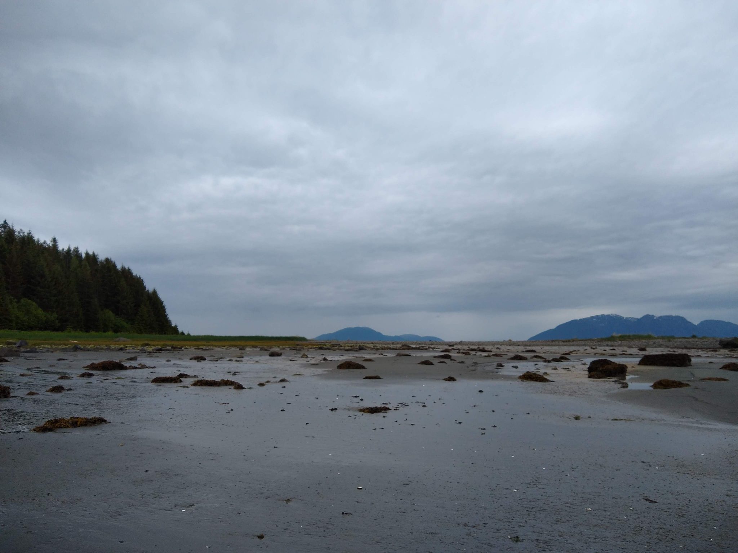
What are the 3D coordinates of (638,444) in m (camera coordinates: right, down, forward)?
(4.32, 2.71, 6.98)

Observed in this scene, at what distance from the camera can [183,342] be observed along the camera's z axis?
188 feet

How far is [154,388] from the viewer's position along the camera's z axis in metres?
13.2

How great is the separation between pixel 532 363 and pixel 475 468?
20894mm

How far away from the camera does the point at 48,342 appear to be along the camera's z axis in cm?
3694

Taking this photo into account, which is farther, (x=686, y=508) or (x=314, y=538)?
(x=686, y=508)

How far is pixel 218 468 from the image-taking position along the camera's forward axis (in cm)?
565

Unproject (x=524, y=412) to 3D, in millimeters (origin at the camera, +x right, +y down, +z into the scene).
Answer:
(3480, 3060, 9734)

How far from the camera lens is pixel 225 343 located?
58.0 meters

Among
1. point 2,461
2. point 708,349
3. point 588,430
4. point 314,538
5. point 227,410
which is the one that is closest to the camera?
point 314,538

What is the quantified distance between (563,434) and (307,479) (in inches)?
190

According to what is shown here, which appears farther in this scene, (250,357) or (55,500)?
(250,357)

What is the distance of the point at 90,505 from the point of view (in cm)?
434

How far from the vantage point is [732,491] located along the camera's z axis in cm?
500

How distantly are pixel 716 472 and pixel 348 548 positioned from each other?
5.06 meters

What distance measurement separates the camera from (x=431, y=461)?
6.14 m

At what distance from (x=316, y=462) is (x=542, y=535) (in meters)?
3.13

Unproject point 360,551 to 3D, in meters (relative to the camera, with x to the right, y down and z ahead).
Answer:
(-0.07, 2.28, 3.59)

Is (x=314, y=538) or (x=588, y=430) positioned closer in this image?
(x=314, y=538)

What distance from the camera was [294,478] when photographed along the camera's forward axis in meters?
5.37

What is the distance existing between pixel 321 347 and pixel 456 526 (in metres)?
47.0

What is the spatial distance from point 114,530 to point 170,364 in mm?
19805

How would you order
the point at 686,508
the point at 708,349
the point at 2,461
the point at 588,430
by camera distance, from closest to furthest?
the point at 686,508
the point at 2,461
the point at 588,430
the point at 708,349
